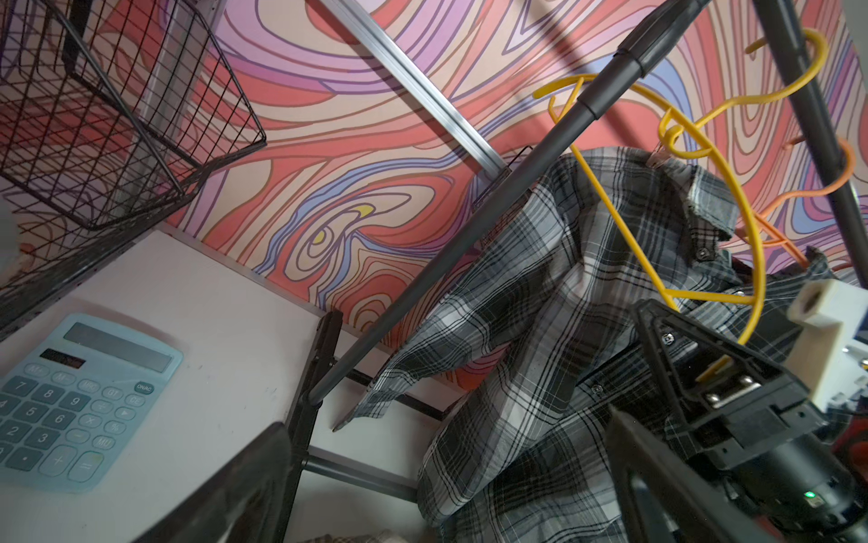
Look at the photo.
If the robot picked up the grey plaid shirt @ (513, 478), which way would it have to carry it in the image to reach the pale blue calculator @ (79, 392), down or up?
a: up
b: down
Answer: a
Which direction must the pale blue calculator @ (79, 392) be moved, horizontally, to be centred in the photograph?
a: left
b: right
Answer: b
Which way across the photo must the pale blue calculator @ (79, 392) be dragged so that it reaches the grey plaid shirt @ (513, 478)? Choose right or left.
a: right
b: left
Answer: a
